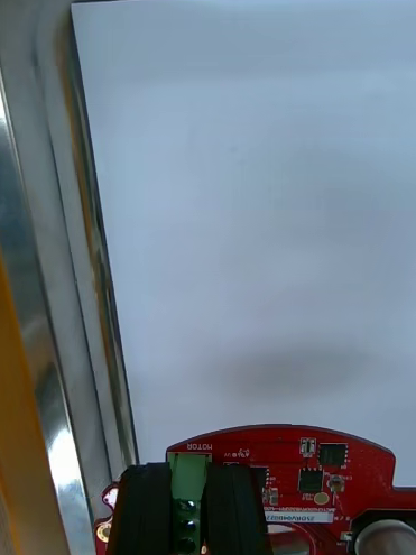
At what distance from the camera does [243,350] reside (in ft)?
0.541

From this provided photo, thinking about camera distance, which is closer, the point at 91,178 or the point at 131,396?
the point at 91,178

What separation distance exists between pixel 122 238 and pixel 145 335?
1.46 inches

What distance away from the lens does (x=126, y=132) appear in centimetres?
13.7

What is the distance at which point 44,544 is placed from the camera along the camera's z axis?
0.184m

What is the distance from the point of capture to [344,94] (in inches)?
5.50

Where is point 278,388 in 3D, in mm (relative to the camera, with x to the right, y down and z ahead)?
(27, 43, 171)

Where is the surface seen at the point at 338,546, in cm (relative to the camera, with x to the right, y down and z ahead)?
(3.5, 7.2, 12.0)

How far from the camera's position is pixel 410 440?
7.30 inches

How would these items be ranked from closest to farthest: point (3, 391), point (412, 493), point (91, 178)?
1. point (412, 493)
2. point (91, 178)
3. point (3, 391)

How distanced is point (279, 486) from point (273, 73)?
4.70 inches

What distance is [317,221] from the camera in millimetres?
152

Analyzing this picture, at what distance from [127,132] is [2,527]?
0.158 meters

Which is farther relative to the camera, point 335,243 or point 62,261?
point 335,243

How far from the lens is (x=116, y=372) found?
16.2cm

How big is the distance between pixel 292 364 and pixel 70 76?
0.408 feet

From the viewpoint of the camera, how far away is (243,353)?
0.165 metres

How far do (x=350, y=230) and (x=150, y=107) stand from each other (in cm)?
7.9

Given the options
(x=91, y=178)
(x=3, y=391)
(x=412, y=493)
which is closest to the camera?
(x=412, y=493)

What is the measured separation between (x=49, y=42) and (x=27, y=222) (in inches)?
1.99

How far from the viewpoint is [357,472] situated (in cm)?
11.7

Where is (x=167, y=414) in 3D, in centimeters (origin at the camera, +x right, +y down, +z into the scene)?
(-1.6, 5.3, 17.1)

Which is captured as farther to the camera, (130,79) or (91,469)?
(91,469)
